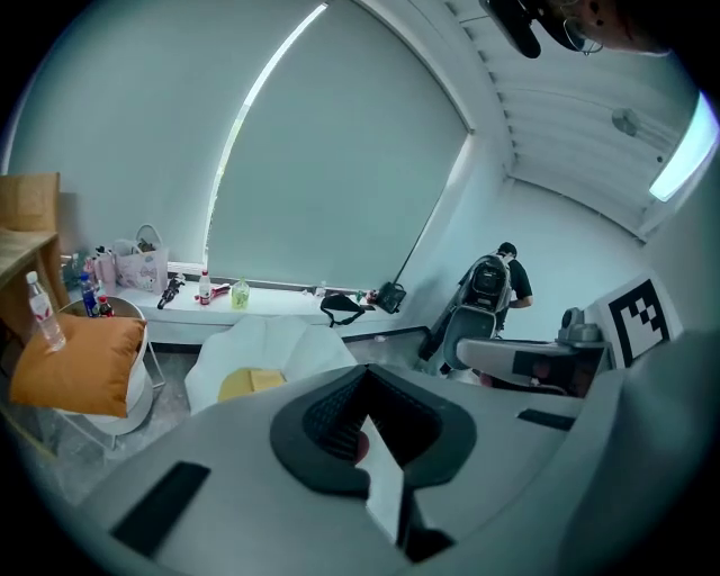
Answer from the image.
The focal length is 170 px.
- Work out whether point (x=296, y=246) or point (x=244, y=170) is the more distant one.
Options: point (x=296, y=246) | point (x=244, y=170)
- point (x=296, y=246)
- Find the distance between point (x=406, y=149) and the camera.
Options: 1.096 m | 5.012 m | 10.719 m | 2.344 m
- 1.096 m
- Can you tell how far point (x=300, y=227) is from the camera?
Options: 1.027 m | 0.491 m
- 1.027 m
- What is the true 3D distance from point (x=406, y=149) to point (x=296, y=246)?
Options: 1.120 m | 0.509 m
- 1.120 m
- Need depth of point (x=221, y=217) from the camera.
Options: 1.406 m | 2.718 m | 0.727 m
- 0.727 m
- How far from point (x=244, y=170) is point (x=402, y=281)?
Options: 0.960 m | 1.751 m
- 1.751 m
